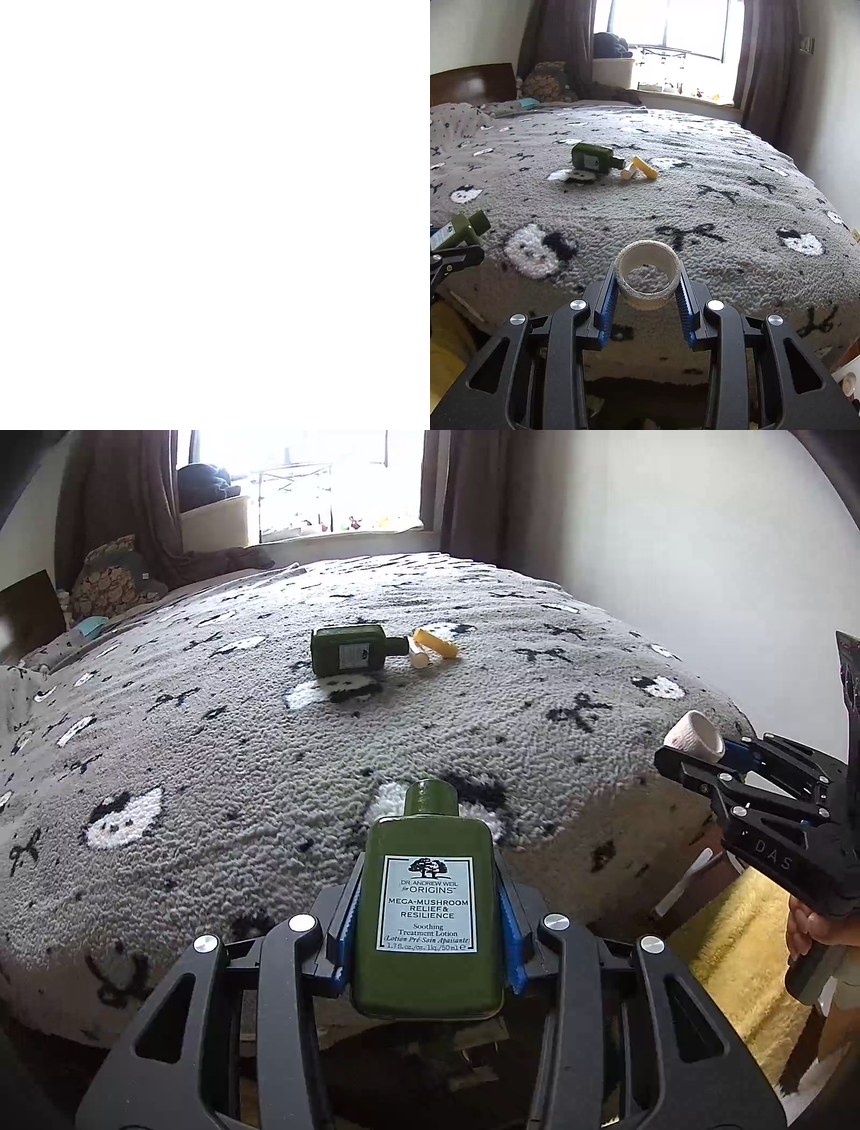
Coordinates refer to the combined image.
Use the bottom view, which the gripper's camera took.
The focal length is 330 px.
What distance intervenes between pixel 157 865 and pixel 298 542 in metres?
1.74

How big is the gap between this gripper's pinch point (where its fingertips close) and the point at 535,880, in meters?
0.10

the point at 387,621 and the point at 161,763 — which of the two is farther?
the point at 387,621

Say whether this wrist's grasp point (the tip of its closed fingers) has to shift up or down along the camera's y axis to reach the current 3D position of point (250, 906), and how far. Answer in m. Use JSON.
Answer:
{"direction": "down", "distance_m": 0.038}

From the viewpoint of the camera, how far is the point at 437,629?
43.9 centimetres

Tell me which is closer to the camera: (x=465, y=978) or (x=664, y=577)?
(x=465, y=978)

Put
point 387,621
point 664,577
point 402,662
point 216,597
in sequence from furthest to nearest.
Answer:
point 664,577 → point 216,597 → point 387,621 → point 402,662

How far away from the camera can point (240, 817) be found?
19.2 centimetres

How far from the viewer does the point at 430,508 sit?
1.41 meters

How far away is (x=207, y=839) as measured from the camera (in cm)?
17.7

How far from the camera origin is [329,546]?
134.8 cm

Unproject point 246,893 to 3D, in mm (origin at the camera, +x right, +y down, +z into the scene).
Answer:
(-106, 67, 159)

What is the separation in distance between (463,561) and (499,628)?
29.95 inches

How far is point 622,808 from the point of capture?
0.751 ft

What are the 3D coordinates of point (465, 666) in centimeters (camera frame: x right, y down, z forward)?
(3.9, -12.2, 35.4)

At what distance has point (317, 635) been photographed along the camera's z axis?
11.85 inches

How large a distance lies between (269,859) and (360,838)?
56 mm

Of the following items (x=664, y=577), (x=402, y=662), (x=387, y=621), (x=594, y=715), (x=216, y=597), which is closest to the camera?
(x=594, y=715)

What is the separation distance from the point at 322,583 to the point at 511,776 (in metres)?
0.74

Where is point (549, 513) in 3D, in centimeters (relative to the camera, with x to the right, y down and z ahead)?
(64.7, -143.5, 130.2)

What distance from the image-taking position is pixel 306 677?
333mm

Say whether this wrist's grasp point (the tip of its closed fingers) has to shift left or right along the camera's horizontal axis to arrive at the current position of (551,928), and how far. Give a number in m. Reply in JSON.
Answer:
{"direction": "right", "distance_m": 0.030}

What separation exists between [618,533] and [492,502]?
703 millimetres

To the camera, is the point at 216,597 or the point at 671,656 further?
the point at 216,597

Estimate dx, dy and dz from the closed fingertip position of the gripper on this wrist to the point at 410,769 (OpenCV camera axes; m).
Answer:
(-0.013, -0.040, 0.095)

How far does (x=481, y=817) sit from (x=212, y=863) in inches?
6.83

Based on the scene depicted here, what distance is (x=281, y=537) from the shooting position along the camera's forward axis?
1317mm
